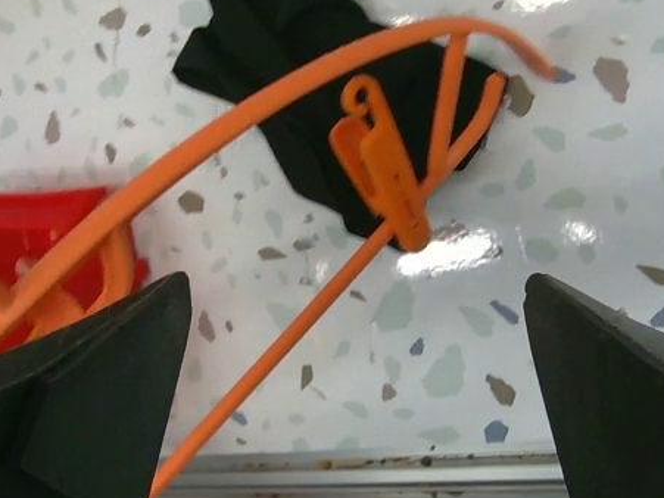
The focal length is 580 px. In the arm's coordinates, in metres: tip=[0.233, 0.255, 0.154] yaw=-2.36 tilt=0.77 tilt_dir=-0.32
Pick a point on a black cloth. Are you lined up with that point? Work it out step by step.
Black cloth: pixel (277, 19)
Going straight down, the gripper lands at: (480, 201)
Error right in the image ~ -0.100 m
Error up in the image ~ 0.087 m
Image right, in the arm's axes = (cos(yaw), sin(yaw)) = (cos(-2.36), sin(-2.36)) = (-0.710, -0.704)
Image up, in the arm's axes = (-sin(yaw), cos(yaw)) = (0.704, -0.710)
Move = error right * image right + error up * image up = -0.100 * (-0.710, -0.704) + 0.087 * (0.704, -0.710) = (0.132, 0.009) m
Goal = tip + move = (0.233, 0.255) + (0.132, 0.009) = (0.365, 0.264) m
Length of the move = sqrt(0.132**2 + 0.009**2) = 0.132 m
Lined up (within 0.02 m)? 0.132 >= 0.02, so no
